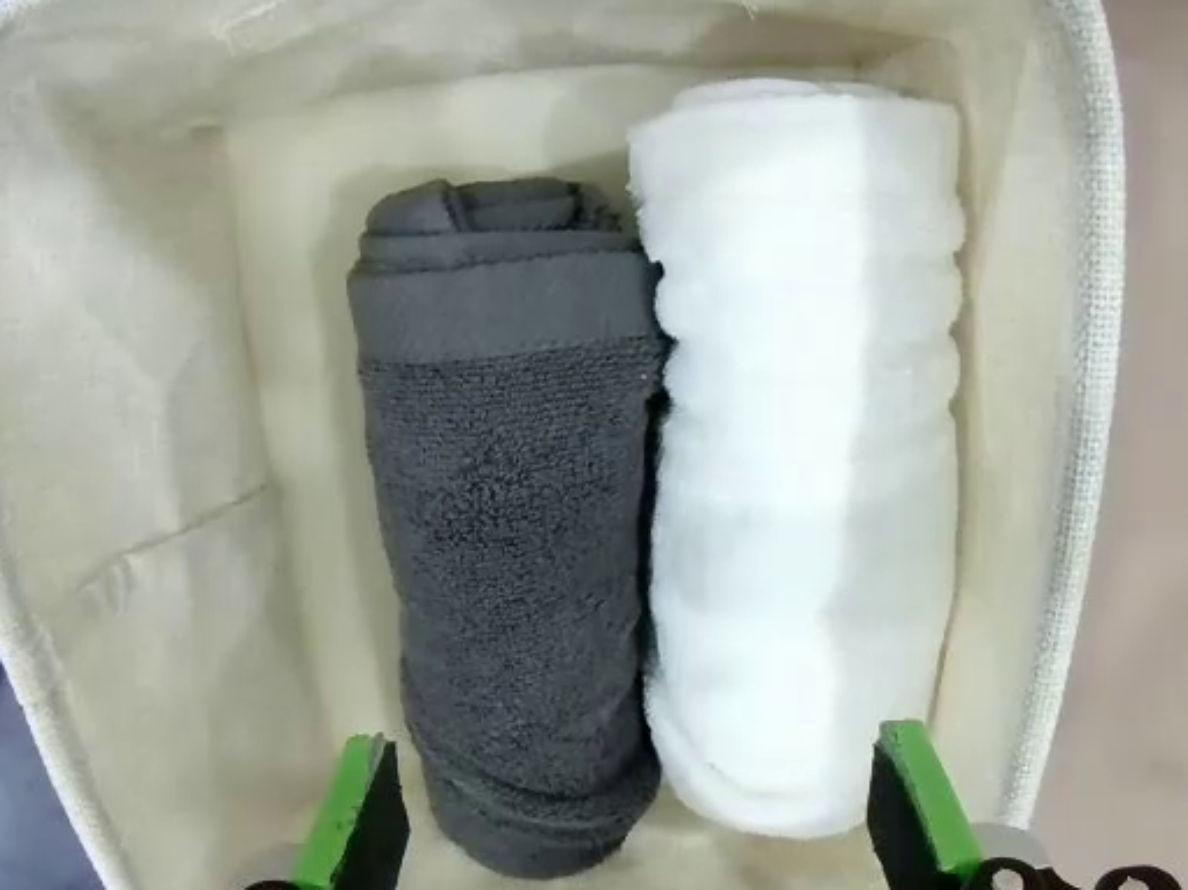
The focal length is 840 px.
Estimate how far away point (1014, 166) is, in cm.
14.8
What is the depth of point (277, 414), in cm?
25.9
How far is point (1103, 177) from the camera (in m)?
0.112
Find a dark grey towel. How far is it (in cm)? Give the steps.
Position in the image: (512, 575)
Opposite edges: (383, 545), (649, 513)
Size in the image = √((649 − 383)² + (545 − 513)²) = 268 px
Physical size ≈ 7.0 cm
Depth = focal length × physical size ÷ size in the image = 840 × 7.0 ÷ 268 = 21.9 cm
